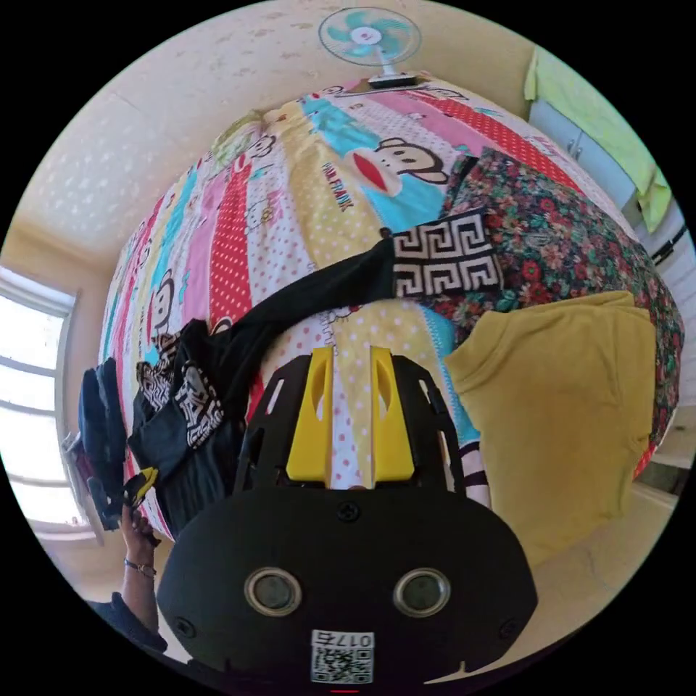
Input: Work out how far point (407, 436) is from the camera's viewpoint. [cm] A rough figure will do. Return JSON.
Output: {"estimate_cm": 7}
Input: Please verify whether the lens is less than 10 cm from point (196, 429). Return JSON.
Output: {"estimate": false}
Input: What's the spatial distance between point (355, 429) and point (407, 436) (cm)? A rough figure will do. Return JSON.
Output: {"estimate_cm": 14}
